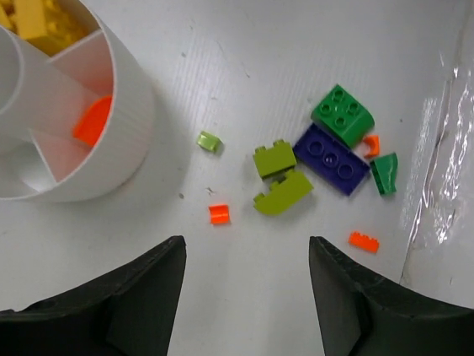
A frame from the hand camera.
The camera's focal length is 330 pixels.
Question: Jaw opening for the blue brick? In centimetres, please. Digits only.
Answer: 3.3

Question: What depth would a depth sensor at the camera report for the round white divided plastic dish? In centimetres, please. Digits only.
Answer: 20.2

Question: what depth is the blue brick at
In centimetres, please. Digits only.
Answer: 28.0

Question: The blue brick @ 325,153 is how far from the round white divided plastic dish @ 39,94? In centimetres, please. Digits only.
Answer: 21.0

